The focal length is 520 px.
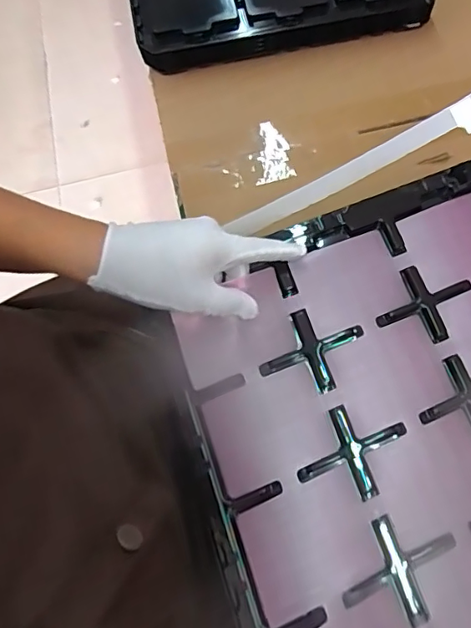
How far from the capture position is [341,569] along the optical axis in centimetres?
40.5

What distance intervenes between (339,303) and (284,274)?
6.2cm

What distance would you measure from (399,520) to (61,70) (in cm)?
151.7

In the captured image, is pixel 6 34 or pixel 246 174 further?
pixel 6 34

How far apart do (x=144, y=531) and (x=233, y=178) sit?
0.338 meters

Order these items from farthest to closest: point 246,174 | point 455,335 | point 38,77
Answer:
point 38,77 > point 246,174 > point 455,335

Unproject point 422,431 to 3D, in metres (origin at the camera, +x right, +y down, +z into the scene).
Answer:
(0.152, 0.088, 0.421)

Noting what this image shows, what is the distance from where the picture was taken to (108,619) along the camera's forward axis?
31.0 centimetres

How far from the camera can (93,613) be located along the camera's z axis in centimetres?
30.7

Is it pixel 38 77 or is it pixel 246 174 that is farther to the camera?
pixel 38 77

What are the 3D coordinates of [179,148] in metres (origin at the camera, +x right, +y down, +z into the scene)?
(-0.059, -0.187, 0.566)

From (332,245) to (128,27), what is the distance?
1335 millimetres

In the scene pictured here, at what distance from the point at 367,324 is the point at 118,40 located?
54.54 inches

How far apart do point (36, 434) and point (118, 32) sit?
1451 mm

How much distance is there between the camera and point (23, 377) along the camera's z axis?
13.29 inches

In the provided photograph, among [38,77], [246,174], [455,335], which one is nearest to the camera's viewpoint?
[455,335]

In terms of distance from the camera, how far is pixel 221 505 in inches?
16.85

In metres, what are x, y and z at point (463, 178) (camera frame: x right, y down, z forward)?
(0.215, -0.128, 0.448)

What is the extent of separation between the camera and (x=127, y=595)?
0.323m

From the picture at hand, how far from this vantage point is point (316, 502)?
0.417 meters

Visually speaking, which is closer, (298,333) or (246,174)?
(298,333)

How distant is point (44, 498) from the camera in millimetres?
320

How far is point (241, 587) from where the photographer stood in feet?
1.362
